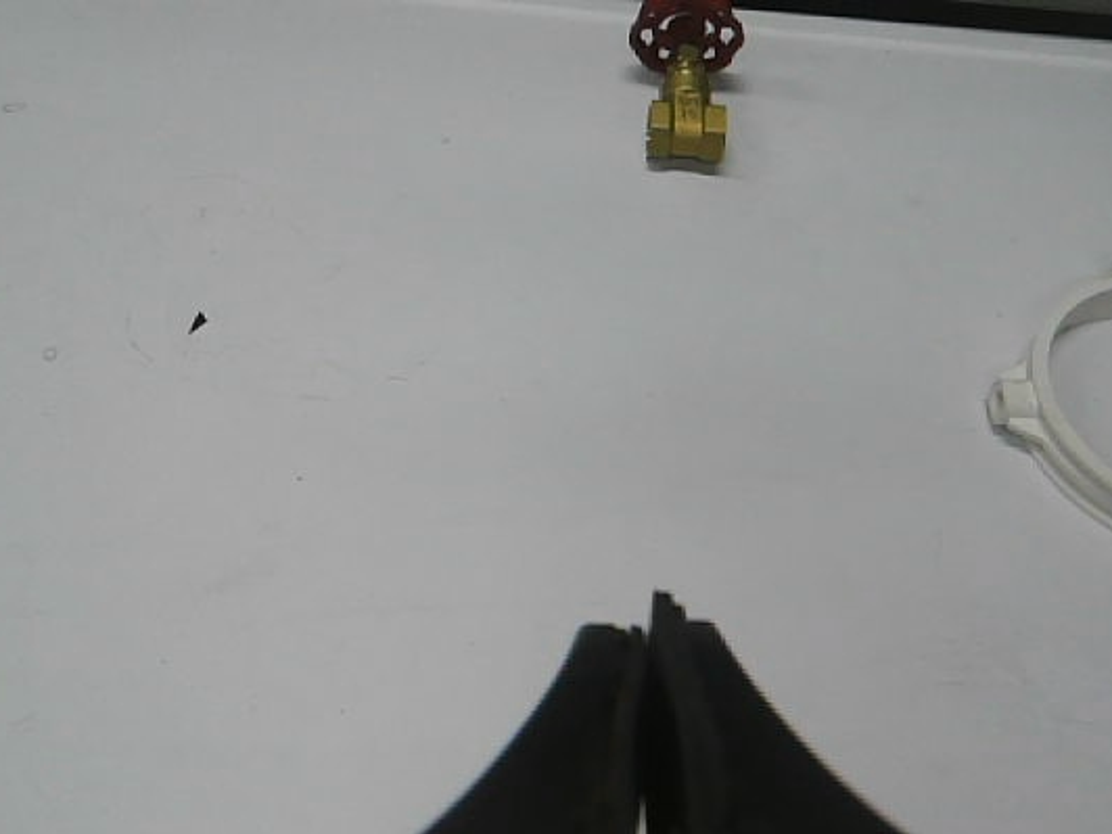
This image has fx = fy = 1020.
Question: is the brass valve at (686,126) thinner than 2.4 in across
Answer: yes

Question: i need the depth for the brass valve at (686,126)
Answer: The depth of the brass valve at (686,126) is 17.6 in.

